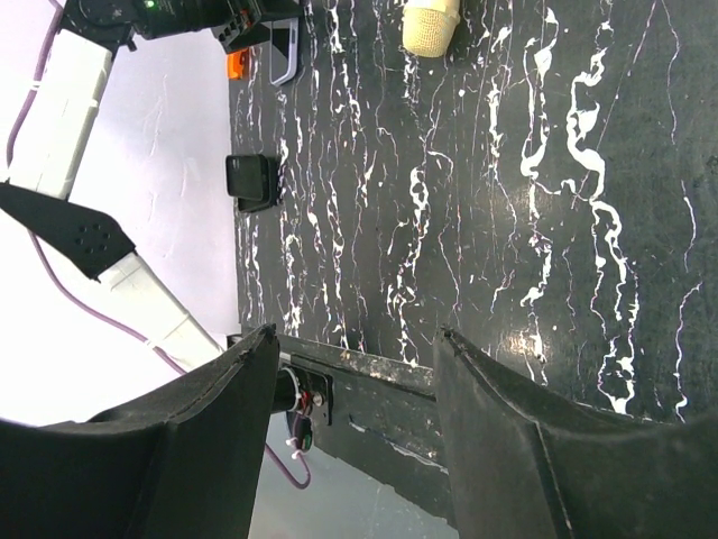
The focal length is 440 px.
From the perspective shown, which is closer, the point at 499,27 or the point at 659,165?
the point at 659,165

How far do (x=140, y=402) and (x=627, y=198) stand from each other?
0.30 metres

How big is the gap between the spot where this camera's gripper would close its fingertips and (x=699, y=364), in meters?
0.23

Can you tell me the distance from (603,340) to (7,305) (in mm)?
853

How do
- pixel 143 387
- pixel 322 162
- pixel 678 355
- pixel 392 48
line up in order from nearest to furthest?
pixel 678 355, pixel 392 48, pixel 322 162, pixel 143 387

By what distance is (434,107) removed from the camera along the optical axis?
418mm

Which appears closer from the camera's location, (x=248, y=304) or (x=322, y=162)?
(x=322, y=162)

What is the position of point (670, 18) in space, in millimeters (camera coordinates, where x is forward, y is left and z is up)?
(259, -184, 151)

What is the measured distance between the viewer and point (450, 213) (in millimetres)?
409

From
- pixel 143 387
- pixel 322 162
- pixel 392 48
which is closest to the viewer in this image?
pixel 392 48

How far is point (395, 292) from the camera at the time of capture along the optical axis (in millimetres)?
479

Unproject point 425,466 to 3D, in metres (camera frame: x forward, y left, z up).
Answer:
(0.452, -0.068, -0.198)

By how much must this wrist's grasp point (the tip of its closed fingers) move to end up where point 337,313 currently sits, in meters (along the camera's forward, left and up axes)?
(0.431, 0.028, -0.033)

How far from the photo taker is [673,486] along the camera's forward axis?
40mm

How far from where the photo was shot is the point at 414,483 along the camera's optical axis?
1.535ft

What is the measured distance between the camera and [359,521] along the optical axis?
0.56m

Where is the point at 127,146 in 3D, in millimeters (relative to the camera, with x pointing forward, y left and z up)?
(815, 434, 238)

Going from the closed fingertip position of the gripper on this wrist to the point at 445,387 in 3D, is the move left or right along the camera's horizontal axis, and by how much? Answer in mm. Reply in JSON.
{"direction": "right", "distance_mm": 25}

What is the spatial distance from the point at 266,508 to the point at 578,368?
27.85 inches

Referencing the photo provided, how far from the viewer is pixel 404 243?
0.46m

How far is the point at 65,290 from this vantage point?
75.8 centimetres

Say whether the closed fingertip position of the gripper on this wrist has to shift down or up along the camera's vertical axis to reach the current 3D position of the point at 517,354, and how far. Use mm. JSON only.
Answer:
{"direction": "down", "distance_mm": 45}

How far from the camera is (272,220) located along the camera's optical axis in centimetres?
73.3

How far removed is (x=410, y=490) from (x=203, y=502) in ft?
1.47

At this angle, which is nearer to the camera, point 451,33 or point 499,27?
point 499,27

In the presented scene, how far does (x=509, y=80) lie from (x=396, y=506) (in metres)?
0.45

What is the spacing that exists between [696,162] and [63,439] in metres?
0.32
